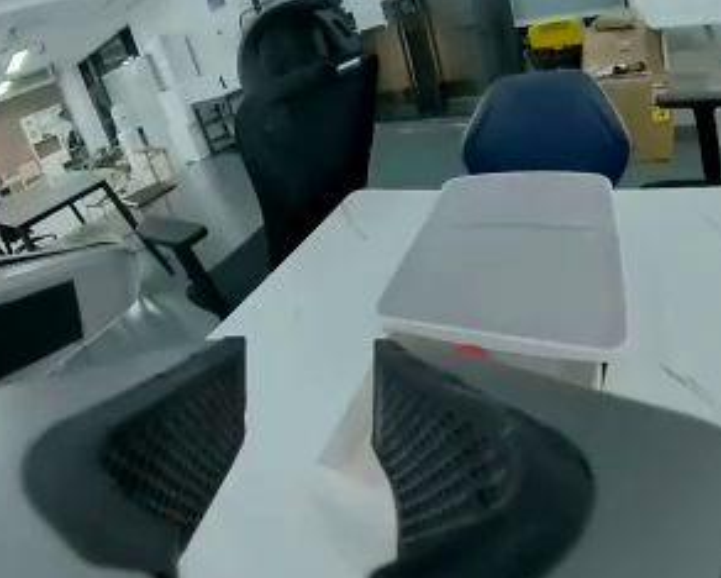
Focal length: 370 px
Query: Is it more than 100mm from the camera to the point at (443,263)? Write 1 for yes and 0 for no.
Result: 1
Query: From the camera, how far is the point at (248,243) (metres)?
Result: The point at (248,243) sits about 1.273m away.
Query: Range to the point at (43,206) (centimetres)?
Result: Maybe 149.3cm.
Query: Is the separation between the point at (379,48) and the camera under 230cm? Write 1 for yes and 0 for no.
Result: 0
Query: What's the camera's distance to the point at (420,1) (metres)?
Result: It's roughly 2.482m from the lens.
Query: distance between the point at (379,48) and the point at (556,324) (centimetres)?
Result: They're about 341.8cm apart.
